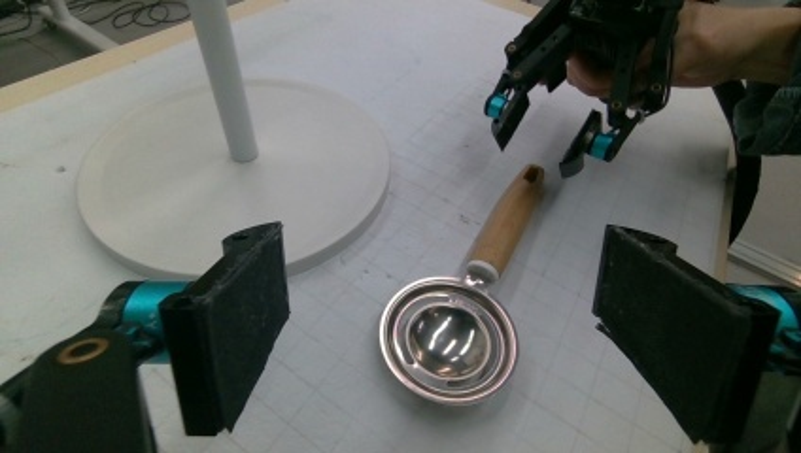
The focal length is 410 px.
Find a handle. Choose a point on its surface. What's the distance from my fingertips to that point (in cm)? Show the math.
Where the fingertips would meet: at (437, 249), depth ≈ 11.2 cm
Handle: at (505, 225), depth ≈ 26.3 cm
Ahead = object depth − fingertip depth = 26.3 − 11.2 = 15.1 cm
Right of the fingertips ≈ 5.8 cm
Down from the fingertips ≈ -0.6 cm
Total distance = √(ahead² + right² + down²) = √(15.1² + 5.8² + (-0.6)²) = 16.2 cm
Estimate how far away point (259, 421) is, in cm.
19.0
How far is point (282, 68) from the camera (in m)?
0.398
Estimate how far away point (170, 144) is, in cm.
29.4
